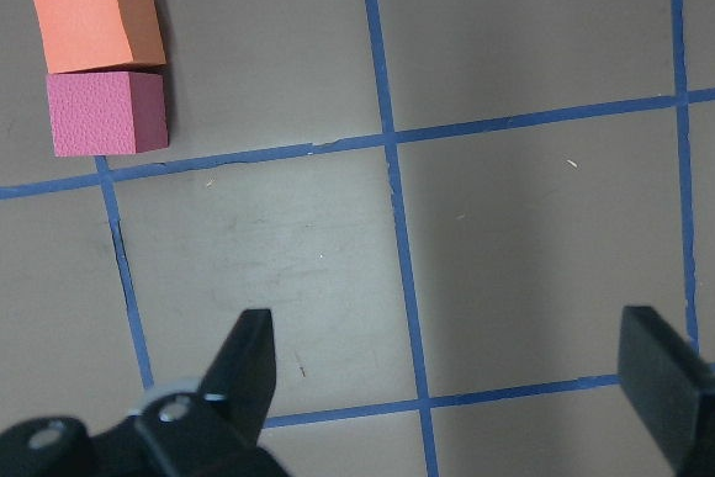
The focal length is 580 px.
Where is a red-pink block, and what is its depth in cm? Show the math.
Position in the image: (102, 112)
Endpoints: (105, 72), (109, 153)
Size in the image = √((109 − 105)² + (153 − 72)²) = 81 px
True size ≈ 5.8 cm
Depth = focal length × true size ÷ size in the image = 580 × 5.8 ÷ 81 = 41.5 cm
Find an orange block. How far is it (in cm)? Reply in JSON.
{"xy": [96, 21], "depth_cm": 40.4}
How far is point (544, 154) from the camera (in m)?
0.47
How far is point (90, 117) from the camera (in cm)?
41.4
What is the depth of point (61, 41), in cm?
40.6
